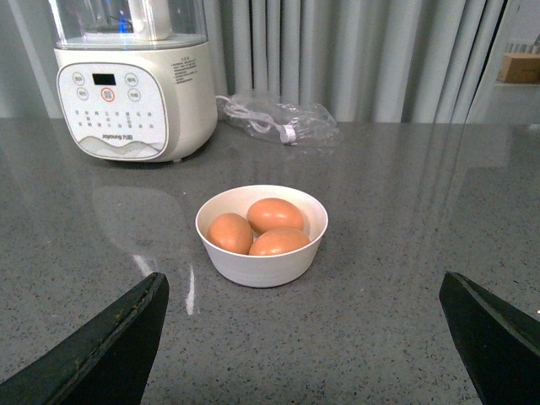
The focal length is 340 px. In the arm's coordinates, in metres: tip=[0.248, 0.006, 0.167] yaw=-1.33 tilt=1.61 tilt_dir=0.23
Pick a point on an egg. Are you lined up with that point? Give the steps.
Egg: pixel (229, 232)
Going straight down, the gripper lands: below the image
Error right in the image ≈ -0.046 m
Error up in the image ≈ 0.174 m
Image right, in the arm's axes = (cos(yaw), sin(yaw)) = (cos(-1.33), sin(-1.33)) = (0.238, -0.971)
Image up, in the arm's axes = (-sin(yaw), cos(yaw)) = (0.971, 0.238)
Move = error right · image right + error up · image up = -0.046 · (0.238, -0.971) + 0.174 · (0.971, 0.238) = (0.158, 0.086) m
Target = tip + move = (0.248, 0.006) + (0.158, 0.086) = (0.406, 0.092) m
Length of the move = √(0.158² + 0.086²) = 0.180 m
Lined up (within 0.02 m)? 0.180 ≥ 0.02, so no
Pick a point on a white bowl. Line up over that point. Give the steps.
White bowl: pixel (261, 272)
Going straight down, the gripper lands: below the image
Error right in the image ≈ -0.018 m
Error up in the image ≈ 0.138 m
Image right, in the arm's axes = (cos(yaw), sin(yaw)) = (cos(-1.33), sin(-1.33)) = (0.238, -0.971)
Image up, in the arm's axes = (-sin(yaw), cos(yaw)) = (0.971, 0.238)
Move = error right · image right + error up · image up = -0.018 · (0.238, -0.971) + 0.138 · (0.971, 0.238) = (0.130, 0.050) m
Target = tip + move = (0.248, 0.006) + (0.130, 0.050) = (0.378, 0.056) m
Length of the move = √(0.130² + 0.050²) = 0.139 m
Lined up to begin with (within 0.02 m)? 0.139 ≥ 0.02, so no
